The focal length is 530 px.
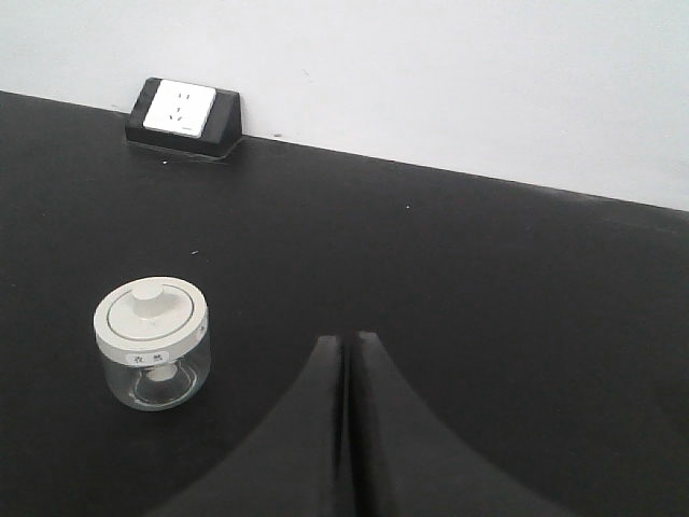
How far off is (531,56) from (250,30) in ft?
1.263

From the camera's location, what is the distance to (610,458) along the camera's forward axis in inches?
16.88

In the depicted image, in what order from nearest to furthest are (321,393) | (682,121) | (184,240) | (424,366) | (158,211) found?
(321,393) → (424,366) → (184,240) → (158,211) → (682,121)

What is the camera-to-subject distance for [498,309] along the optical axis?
562 mm

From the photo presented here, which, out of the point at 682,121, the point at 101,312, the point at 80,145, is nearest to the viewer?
the point at 101,312

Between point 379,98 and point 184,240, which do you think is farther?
point 379,98

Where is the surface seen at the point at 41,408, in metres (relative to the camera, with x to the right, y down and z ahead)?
(-0.236, 0.132, 0.417)

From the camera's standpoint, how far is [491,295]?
57.9 centimetres

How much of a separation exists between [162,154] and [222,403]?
1.476 ft

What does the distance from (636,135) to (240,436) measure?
0.647 metres

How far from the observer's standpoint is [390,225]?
2.208 feet

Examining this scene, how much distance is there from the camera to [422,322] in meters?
0.535

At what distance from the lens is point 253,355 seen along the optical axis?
18.89 inches

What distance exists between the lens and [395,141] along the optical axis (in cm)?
80.5

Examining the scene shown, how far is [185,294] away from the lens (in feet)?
1.367

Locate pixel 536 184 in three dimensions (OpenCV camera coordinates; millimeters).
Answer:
(288, -84, 796)

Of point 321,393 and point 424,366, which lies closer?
point 321,393

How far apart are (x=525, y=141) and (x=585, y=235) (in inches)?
6.35

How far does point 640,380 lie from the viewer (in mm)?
500

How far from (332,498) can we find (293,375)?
415 millimetres

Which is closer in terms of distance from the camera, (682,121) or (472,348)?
(472,348)

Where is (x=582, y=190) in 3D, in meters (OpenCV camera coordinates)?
(0.354, -0.075, 0.791)

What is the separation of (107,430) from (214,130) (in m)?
0.474
